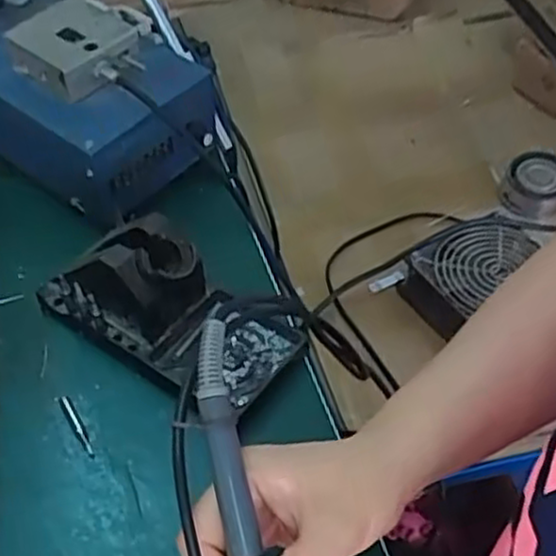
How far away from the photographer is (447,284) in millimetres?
688

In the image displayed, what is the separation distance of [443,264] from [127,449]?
396 millimetres

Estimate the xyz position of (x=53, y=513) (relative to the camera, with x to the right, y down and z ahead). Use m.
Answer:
(-0.121, 0.127, 0.376)

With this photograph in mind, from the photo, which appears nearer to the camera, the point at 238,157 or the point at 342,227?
the point at 238,157

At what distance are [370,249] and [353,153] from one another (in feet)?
0.678

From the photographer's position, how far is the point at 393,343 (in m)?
0.715

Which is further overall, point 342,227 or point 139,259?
point 342,227

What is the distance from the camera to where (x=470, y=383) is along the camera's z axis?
1.163 ft

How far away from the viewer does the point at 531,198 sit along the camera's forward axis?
80.9cm

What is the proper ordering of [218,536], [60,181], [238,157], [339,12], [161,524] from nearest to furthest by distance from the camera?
1. [218,536]
2. [161,524]
3. [60,181]
4. [238,157]
5. [339,12]

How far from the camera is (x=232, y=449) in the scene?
28.2 centimetres

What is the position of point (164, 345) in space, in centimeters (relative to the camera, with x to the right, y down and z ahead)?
(-6.8, 4.1, 43.8)

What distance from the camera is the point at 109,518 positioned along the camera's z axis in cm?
37.6

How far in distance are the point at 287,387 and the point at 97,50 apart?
253 millimetres

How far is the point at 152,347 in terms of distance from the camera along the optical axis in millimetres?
433

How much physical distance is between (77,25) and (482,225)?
16.06 inches

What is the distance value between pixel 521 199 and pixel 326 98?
0.260 metres

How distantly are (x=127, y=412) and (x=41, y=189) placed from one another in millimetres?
206

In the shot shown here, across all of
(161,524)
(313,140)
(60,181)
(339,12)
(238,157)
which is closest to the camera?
(161,524)

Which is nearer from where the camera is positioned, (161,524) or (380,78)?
(161,524)

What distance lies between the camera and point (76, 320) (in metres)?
0.453

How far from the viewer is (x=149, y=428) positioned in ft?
1.351

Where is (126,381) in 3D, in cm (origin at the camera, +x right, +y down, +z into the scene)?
(-9.1, 6.2, 43.3)
